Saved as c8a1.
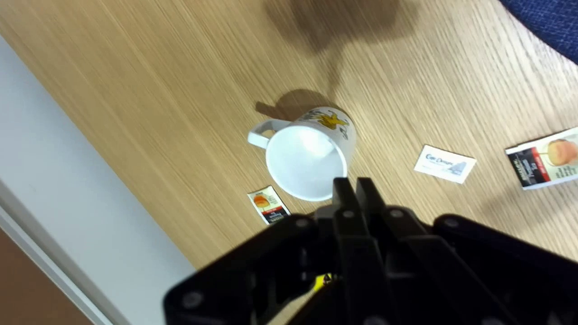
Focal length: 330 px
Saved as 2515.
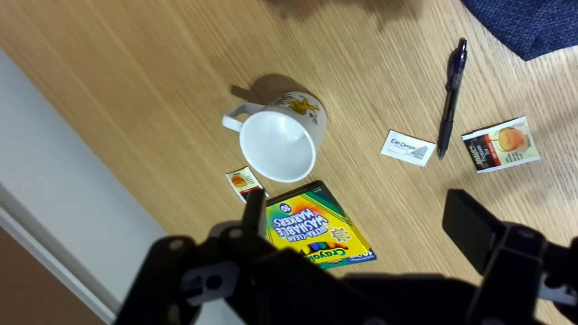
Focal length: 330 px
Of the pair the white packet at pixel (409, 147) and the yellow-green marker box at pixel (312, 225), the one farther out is the yellow-green marker box.
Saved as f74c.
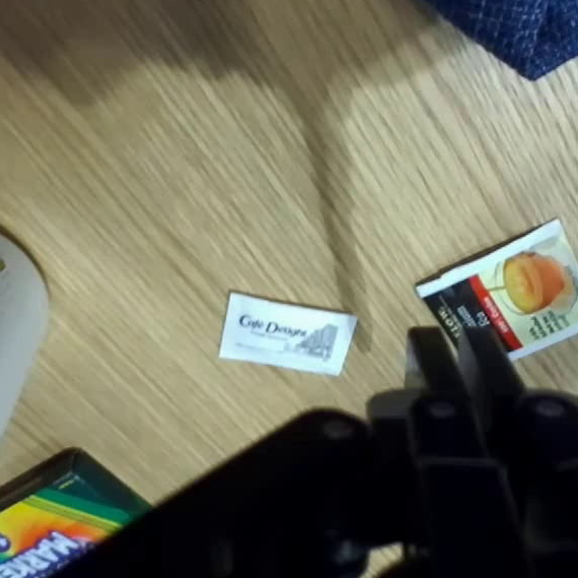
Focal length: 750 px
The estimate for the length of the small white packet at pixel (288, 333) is 5.8 cm.
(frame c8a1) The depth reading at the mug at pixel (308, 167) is 41.1 cm.
